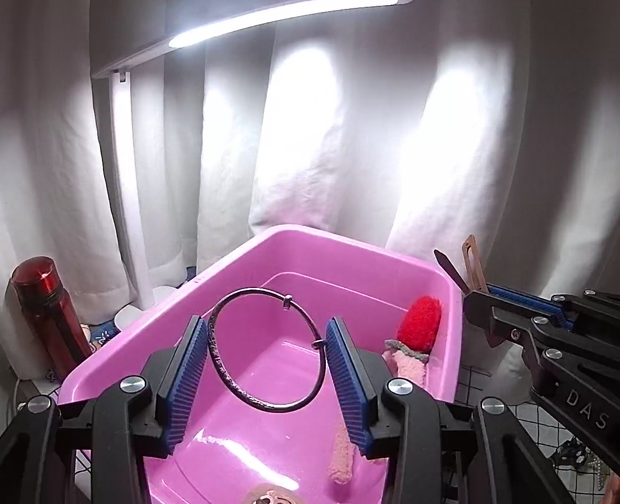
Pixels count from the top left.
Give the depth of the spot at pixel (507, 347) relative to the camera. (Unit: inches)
Around 17.1 inches.

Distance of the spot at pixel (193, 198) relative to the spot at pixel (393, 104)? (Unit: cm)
approx 38.1 centimeters

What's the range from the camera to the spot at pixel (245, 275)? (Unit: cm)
Somewhere near 37.6 centimeters.

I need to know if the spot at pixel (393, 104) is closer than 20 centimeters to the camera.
No

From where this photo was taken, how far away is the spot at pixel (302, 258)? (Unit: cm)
Roughly 43.5 centimeters from the viewpoint.

